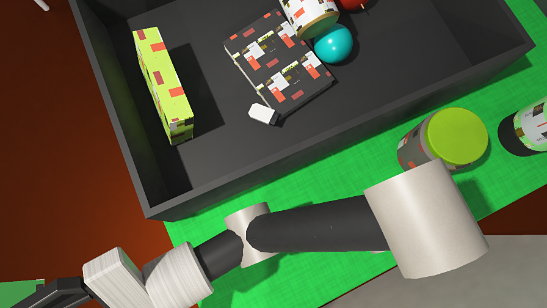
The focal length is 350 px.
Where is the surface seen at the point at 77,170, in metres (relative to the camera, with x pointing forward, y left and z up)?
(1.509, 0.857, -0.073)

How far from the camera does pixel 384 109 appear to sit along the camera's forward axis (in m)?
0.481

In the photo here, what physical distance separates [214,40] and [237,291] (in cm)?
44.1

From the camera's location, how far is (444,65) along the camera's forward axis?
62.2cm

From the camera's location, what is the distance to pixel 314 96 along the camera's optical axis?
2.006 ft

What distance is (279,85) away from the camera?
593 mm

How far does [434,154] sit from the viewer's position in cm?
47.0

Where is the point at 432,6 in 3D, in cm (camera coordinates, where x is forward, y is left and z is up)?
(65.0, -29.9, 27.7)

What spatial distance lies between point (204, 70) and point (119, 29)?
0.606 feet

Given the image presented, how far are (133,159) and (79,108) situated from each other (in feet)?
4.335

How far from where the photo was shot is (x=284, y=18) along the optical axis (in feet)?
2.042

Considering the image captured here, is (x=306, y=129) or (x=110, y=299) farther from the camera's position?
(x=306, y=129)

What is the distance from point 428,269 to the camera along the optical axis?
205mm

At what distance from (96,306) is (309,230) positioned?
1417 mm

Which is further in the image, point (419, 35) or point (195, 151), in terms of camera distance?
point (419, 35)

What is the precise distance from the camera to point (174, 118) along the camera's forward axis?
19.89 inches

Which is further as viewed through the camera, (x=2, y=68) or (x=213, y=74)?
(x=2, y=68)
